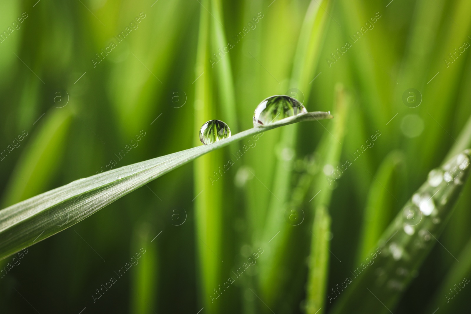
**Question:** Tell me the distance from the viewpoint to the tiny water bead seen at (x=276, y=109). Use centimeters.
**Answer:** 2.9 cm

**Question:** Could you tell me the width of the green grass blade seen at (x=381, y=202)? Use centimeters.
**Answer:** 0.3 cm

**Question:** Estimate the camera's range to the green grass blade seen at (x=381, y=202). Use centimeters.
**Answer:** 3.6 cm

